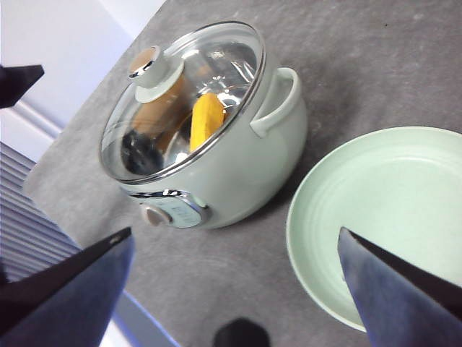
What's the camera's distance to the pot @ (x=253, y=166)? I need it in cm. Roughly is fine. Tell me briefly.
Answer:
About 34 cm from the camera.
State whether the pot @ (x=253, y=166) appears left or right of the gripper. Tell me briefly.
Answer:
Hmm, right.
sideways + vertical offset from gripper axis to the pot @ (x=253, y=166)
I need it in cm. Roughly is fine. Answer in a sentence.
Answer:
Move 2 cm right and 5 cm down.
